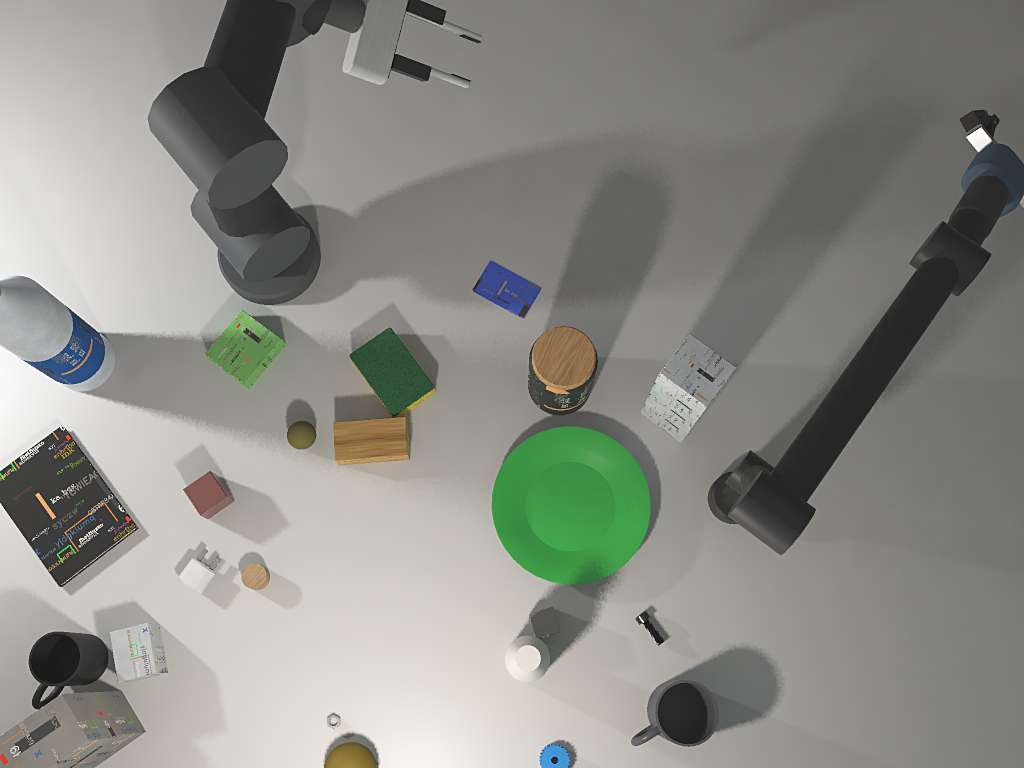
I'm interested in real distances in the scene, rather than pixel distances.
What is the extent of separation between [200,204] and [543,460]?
1.863 feet

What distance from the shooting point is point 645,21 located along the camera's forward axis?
1706mm

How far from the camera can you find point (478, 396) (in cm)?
155.8

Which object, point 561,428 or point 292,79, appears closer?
point 561,428

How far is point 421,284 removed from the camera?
1.600 m

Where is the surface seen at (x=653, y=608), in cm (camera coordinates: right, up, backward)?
(18.9, -30.0, -148.5)

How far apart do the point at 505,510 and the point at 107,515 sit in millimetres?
539

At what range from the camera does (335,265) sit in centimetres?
160.8

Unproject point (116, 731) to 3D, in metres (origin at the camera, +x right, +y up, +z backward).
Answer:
(-0.480, -0.422, -1.350)

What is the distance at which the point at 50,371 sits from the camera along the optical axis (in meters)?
1.457

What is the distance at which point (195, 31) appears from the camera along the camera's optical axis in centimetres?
170.4

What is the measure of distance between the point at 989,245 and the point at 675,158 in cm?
47.1

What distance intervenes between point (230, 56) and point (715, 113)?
0.739 meters

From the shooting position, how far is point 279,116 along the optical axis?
1.667 meters

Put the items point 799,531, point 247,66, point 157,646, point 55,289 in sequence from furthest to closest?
point 55,289, point 157,646, point 247,66, point 799,531

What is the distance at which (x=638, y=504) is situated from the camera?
1.503 metres
